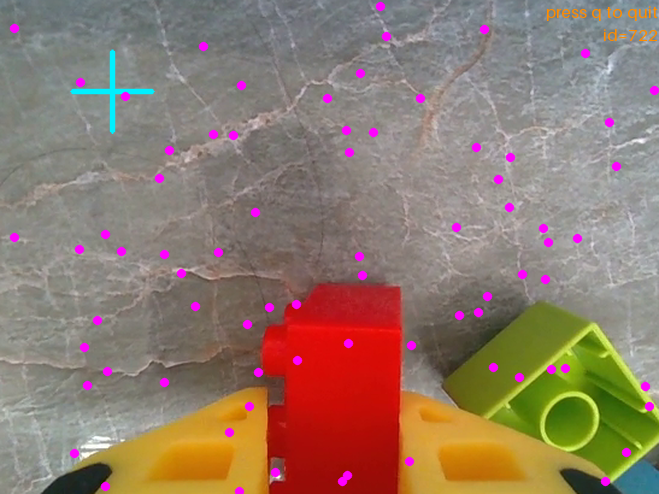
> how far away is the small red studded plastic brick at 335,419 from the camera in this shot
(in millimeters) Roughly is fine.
77 mm
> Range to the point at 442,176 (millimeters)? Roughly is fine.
109 mm
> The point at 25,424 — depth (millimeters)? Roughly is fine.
105 mm
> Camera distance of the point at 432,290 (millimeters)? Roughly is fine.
113 mm
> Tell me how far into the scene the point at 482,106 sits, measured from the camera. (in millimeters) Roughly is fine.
108 mm
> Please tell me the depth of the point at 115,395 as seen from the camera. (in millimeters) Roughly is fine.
107 mm
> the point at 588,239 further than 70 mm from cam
Yep
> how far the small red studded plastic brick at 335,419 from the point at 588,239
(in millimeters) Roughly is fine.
80 mm
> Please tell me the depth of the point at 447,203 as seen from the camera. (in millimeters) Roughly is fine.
110 mm
